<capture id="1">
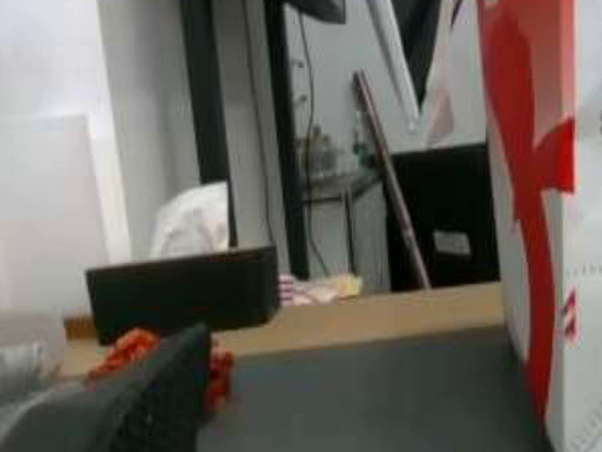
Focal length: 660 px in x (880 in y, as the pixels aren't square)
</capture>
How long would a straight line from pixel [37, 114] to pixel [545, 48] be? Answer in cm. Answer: ~83.9 cm
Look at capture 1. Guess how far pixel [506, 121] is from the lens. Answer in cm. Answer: About 42.7 cm from the camera.
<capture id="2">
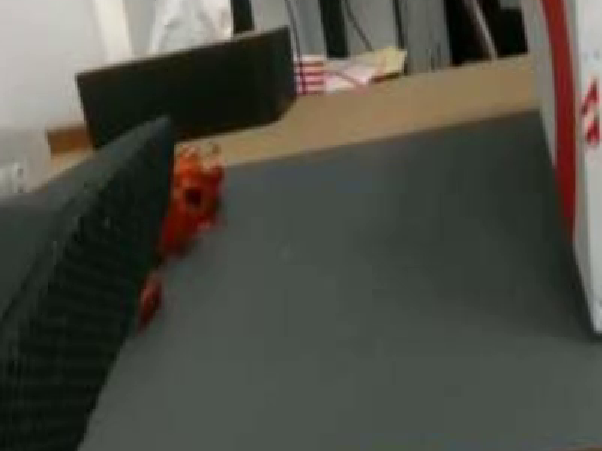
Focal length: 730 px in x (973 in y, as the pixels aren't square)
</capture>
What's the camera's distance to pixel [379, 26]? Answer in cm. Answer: That's 199.4 cm.
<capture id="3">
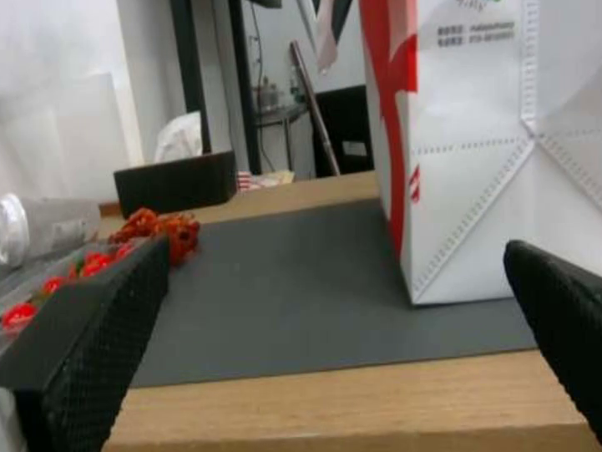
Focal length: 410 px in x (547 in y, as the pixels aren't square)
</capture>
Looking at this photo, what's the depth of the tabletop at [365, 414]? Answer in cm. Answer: Looks like 23.6 cm.
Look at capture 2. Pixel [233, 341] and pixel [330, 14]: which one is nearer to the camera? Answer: Pixel [233, 341] sits closer.
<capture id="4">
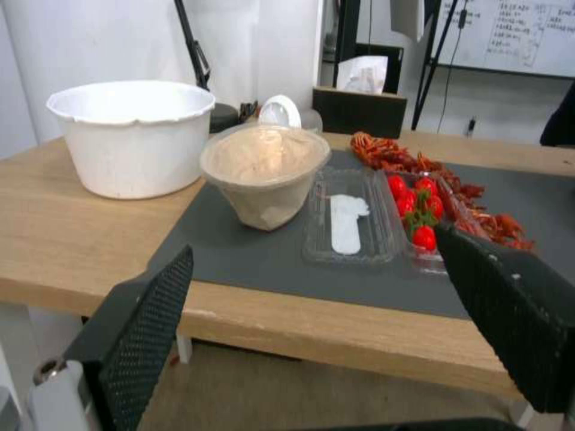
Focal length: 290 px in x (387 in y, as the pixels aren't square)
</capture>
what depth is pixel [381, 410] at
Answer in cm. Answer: The camera is 109.7 cm from pixel [381, 410].
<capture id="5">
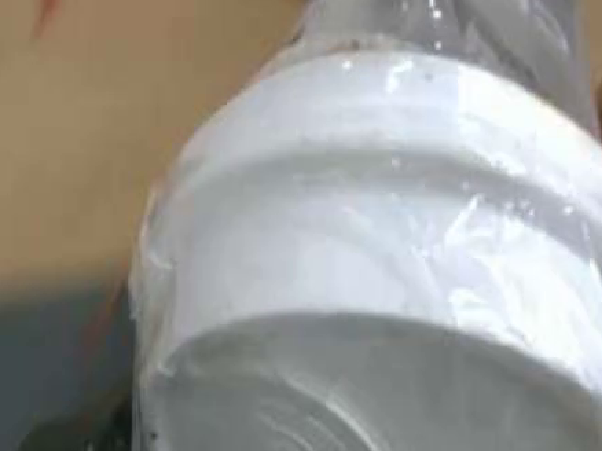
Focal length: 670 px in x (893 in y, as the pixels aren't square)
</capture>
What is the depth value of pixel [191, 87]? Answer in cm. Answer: The depth is 22.8 cm.
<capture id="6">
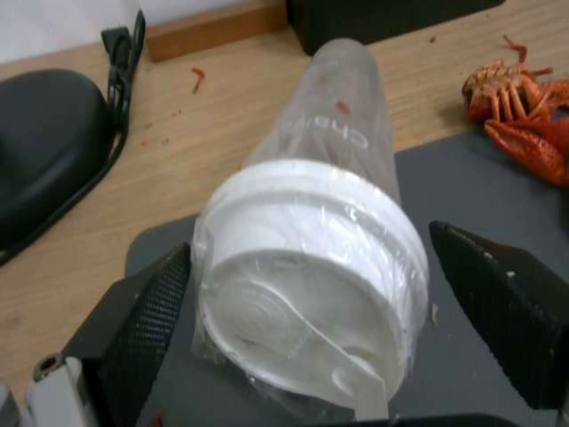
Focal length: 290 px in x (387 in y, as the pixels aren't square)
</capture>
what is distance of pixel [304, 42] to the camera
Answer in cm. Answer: It's roughly 31.0 cm from the lens.
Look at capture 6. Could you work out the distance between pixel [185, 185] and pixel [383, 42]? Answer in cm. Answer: Roughly 23.4 cm.
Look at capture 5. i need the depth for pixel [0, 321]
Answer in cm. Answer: 17.9 cm or so.
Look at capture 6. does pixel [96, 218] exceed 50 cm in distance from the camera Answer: Nope
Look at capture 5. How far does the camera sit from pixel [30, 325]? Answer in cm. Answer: Its depth is about 17.8 cm.
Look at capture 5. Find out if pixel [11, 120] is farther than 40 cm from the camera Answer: Nope
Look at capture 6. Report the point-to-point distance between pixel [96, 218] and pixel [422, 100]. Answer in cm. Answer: Around 28.7 cm.
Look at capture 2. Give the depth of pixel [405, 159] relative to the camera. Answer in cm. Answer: The camera is 60.0 cm from pixel [405, 159].
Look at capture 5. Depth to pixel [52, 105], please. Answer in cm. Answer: That's 22.4 cm.
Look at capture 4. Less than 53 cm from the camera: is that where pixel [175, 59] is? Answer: Nope
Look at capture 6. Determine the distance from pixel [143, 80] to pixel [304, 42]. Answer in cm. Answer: roughly 18.0 cm
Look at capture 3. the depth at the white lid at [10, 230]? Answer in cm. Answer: Maybe 61.4 cm.
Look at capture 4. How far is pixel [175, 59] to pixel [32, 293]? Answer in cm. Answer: The distance is about 69.7 cm.
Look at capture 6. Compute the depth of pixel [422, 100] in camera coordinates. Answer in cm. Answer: 25.7 cm or so.
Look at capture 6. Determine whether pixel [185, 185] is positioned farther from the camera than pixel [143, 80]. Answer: Nope
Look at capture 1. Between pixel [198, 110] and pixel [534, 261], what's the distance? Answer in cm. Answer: Looks like 78.3 cm.
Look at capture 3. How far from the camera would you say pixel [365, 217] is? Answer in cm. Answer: About 57.7 cm from the camera.
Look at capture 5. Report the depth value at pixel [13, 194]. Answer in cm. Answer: Close to 20.4 cm.
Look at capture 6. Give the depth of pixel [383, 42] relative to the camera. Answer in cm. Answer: Close to 30.9 cm.
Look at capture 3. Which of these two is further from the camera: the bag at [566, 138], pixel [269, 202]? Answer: Looks like pixel [269, 202].
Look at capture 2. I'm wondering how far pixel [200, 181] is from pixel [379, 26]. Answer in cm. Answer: About 147.2 cm.
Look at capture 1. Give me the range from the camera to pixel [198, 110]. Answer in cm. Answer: Roughly 110.4 cm.
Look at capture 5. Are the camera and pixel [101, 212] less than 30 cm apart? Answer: Yep
